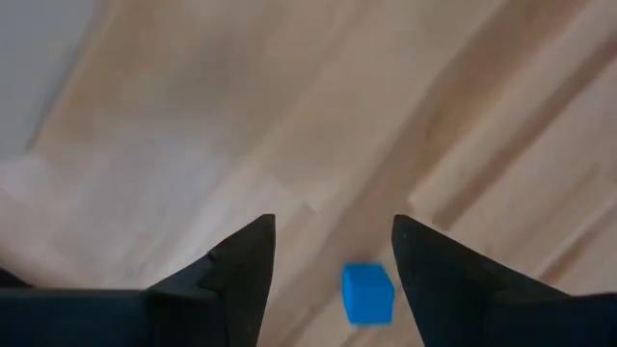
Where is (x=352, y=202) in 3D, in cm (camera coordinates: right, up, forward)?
(3.0, -1.9, 22.9)

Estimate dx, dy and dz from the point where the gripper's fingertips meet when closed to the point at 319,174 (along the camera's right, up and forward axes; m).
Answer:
(-0.004, 0.020, 0.113)

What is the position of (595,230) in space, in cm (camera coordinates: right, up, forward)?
(22.9, -4.4, 24.9)

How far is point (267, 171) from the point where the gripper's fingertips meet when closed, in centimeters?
11.9

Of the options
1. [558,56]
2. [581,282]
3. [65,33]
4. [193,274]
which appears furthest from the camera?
[581,282]

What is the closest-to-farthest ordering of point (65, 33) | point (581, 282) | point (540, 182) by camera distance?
1. point (65, 33)
2. point (540, 182)
3. point (581, 282)

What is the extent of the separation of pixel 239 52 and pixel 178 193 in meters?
0.104

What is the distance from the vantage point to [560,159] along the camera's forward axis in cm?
23.3

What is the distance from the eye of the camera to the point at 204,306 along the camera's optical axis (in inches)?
1.89

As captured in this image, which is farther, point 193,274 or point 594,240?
point 594,240

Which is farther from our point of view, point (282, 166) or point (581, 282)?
point (581, 282)

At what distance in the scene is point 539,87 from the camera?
21.9 centimetres

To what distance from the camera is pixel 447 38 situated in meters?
0.207

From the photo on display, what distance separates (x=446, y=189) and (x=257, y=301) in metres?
0.191

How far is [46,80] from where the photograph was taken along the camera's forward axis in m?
0.189

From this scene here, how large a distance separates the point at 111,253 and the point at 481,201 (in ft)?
0.910

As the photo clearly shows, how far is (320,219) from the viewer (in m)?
0.230

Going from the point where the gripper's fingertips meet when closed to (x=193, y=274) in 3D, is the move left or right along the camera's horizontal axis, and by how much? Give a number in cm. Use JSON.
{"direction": "left", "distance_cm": 3.4}

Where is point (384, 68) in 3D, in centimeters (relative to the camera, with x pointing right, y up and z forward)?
(4.9, 7.2, 20.9)

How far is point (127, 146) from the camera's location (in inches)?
8.21

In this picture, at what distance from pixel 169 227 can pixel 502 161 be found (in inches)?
9.80

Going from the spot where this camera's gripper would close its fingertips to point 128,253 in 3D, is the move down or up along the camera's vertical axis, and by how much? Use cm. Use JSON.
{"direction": "down", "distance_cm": 3.7}

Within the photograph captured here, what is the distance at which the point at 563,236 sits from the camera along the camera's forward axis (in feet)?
0.814

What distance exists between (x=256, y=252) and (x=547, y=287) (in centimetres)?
6.3

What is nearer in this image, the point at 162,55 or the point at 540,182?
the point at 162,55

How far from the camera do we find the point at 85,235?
0.220m

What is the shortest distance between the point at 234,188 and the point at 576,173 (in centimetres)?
25.7
